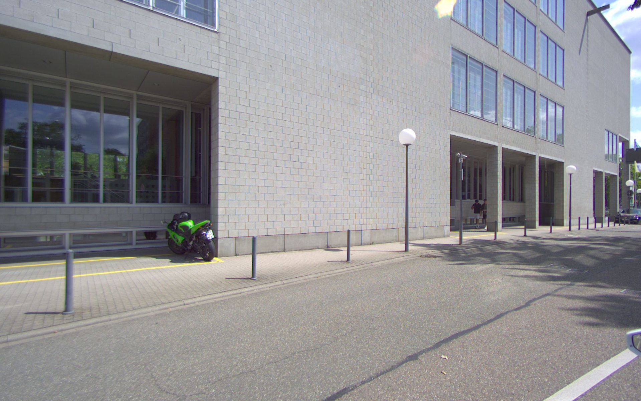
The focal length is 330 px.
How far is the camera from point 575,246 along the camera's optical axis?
11.5 m

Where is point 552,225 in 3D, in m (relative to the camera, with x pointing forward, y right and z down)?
(21.79, 15.17, 1.44)

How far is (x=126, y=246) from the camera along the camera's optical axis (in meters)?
9.88

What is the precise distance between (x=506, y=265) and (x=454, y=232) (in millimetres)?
8384

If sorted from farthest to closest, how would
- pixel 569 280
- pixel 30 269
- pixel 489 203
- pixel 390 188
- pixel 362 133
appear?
pixel 489 203 → pixel 390 188 → pixel 362 133 → pixel 30 269 → pixel 569 280

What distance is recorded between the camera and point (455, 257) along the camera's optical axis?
369 inches

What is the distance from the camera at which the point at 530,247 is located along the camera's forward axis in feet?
37.7

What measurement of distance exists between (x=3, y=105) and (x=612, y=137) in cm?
4891

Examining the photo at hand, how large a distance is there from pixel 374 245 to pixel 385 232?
169 centimetres

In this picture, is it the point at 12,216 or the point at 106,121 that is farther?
the point at 106,121

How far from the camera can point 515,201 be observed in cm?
2644

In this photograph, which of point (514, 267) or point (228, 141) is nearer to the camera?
point (514, 267)

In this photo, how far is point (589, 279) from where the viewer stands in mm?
6416

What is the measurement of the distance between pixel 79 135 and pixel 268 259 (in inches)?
608

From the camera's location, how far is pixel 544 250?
34.8 ft

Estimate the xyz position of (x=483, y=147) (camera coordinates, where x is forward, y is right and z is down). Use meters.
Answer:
(19.24, 9.39, -3.12)

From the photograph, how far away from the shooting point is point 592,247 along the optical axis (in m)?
11.2

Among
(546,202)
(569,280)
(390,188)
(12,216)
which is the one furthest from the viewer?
(546,202)

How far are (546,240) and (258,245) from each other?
38.5ft

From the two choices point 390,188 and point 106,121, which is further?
point 106,121

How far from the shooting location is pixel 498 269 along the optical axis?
761cm

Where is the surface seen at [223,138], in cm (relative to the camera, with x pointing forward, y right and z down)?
(904, -274, -169)

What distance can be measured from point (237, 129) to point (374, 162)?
5.60 m
